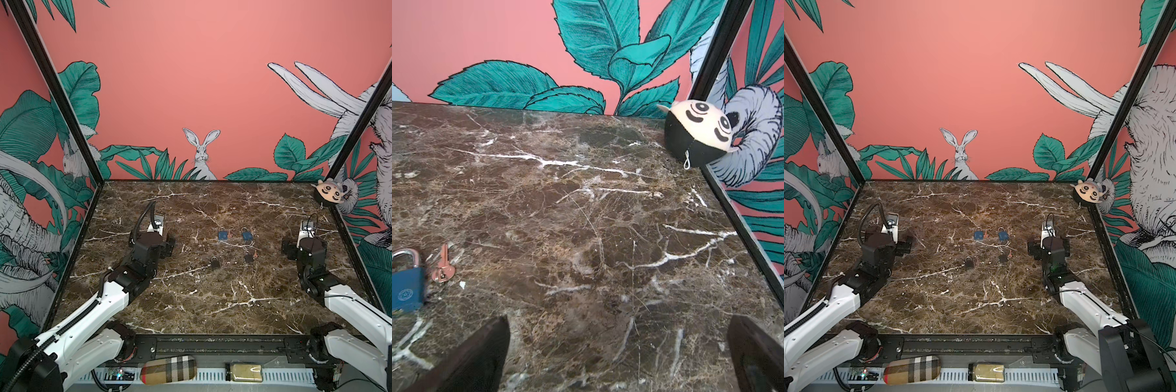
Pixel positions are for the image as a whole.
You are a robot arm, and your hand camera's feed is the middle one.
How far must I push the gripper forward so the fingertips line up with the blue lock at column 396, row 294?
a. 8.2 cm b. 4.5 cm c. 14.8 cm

a. 8.2 cm

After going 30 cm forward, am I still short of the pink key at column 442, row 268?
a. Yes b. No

b. No

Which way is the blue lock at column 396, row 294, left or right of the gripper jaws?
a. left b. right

a. left

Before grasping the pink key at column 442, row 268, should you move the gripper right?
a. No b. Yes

a. No

